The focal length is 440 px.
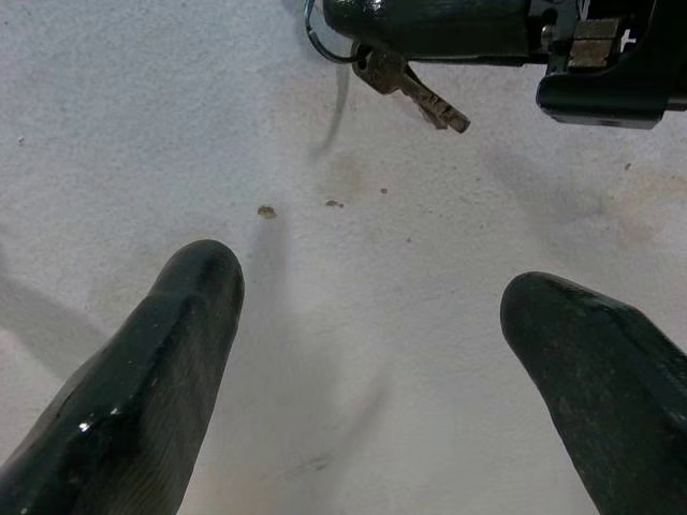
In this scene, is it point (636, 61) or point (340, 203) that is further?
point (340, 203)

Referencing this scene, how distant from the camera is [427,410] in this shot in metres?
0.302

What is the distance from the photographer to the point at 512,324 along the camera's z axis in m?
0.101

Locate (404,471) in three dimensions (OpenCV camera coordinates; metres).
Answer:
(0.047, 0.163, 0.322)

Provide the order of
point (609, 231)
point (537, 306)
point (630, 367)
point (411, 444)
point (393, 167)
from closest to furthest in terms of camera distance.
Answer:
point (630, 367), point (537, 306), point (393, 167), point (609, 231), point (411, 444)

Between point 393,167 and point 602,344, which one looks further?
point 393,167

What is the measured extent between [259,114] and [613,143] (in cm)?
20.0

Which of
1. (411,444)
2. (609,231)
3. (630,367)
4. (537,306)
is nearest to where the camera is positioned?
(630,367)

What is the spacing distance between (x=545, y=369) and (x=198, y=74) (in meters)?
0.177

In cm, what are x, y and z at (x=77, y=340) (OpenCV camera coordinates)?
(-13.7, 4.5, 22.3)

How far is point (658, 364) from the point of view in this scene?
63 mm

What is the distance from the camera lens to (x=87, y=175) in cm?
19.3

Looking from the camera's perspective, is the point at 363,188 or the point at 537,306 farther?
the point at 363,188

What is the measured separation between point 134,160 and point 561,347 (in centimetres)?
18.7

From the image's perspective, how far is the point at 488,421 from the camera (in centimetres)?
32.0

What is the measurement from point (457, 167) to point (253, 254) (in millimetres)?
118

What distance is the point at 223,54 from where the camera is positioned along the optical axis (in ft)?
0.610

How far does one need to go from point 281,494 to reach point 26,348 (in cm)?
18.8

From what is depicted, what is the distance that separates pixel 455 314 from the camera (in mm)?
272

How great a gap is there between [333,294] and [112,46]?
0.514 ft

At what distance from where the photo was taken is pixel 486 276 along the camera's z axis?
0.867 ft

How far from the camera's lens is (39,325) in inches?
8.48

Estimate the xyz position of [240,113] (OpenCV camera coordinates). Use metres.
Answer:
(-0.046, -0.065, 0.197)
